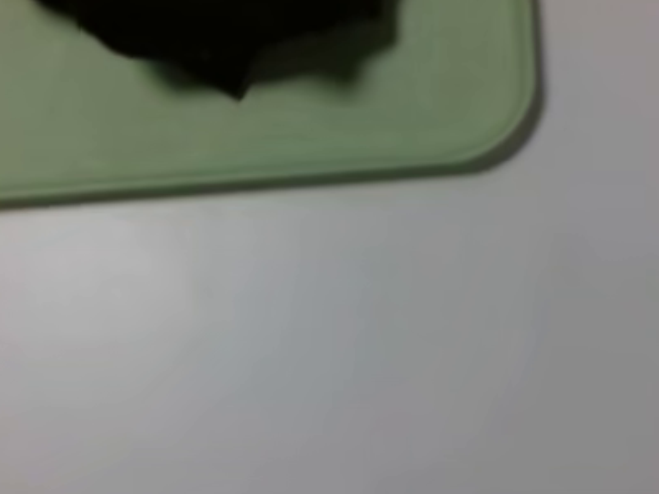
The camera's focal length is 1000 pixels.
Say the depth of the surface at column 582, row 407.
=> About 38.5 cm
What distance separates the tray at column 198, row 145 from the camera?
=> About 40.6 cm
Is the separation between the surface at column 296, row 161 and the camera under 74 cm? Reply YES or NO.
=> YES
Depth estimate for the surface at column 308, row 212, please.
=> About 40.3 cm
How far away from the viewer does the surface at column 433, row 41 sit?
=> About 40.4 cm
